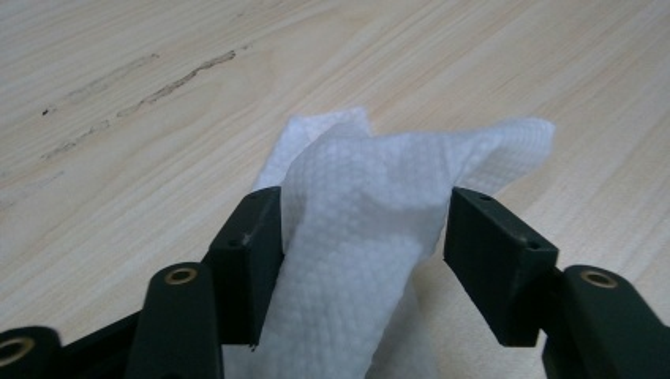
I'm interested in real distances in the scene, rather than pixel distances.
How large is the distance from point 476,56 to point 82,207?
7.13 inches

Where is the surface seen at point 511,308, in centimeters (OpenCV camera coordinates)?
(3.6, 2.4, 6.8)

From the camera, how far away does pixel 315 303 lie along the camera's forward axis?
0.259ft

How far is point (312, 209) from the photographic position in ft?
0.288

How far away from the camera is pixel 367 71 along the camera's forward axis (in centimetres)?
15.9

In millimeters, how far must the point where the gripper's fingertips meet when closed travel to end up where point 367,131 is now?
42

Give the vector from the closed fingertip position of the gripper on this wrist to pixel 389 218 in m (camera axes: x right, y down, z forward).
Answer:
(0.005, 0.002, -0.015)

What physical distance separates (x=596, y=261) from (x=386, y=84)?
0.106m

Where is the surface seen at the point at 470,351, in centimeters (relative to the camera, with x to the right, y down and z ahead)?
(4.2, 5.0, 10.4)

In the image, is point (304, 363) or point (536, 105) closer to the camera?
point (304, 363)

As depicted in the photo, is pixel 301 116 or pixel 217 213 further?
pixel 301 116

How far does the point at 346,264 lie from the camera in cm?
8.2

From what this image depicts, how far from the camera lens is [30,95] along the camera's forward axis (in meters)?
0.154

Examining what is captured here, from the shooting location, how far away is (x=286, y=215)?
0.309 feet

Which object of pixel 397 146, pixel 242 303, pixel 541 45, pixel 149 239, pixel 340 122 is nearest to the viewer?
pixel 242 303

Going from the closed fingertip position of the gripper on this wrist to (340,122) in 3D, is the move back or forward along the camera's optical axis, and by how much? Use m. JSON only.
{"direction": "forward", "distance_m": 0.031}

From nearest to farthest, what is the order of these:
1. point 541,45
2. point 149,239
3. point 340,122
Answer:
1. point 149,239
2. point 340,122
3. point 541,45

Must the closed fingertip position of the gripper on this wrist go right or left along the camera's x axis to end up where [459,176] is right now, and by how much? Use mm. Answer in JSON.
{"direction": "right", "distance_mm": 24}

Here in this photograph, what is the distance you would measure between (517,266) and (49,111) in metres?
0.188

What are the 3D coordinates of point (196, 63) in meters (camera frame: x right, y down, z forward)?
(-0.065, -0.059, 0.162)

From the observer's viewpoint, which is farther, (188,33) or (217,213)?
(188,33)

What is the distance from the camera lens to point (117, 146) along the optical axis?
14.1 centimetres

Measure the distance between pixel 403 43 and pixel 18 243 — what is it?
0.588 ft

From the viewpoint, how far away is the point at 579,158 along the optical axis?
136mm

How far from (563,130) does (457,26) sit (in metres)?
0.074

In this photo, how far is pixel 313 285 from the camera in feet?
0.265
